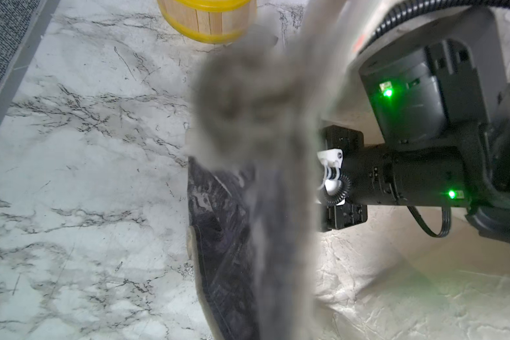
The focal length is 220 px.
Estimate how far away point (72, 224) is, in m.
0.252
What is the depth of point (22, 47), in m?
0.291
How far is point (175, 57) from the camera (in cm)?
33.7
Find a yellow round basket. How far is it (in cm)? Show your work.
Position in the image: (209, 20)
Edges: (161, 12), (255, 12)
Apparent span = 255 - 161 = 94 px
Real span ~ 14.4 cm
Distance from the camera = focal length * real span / apparent span = 220 * 14.4 / 94 = 33.7 cm
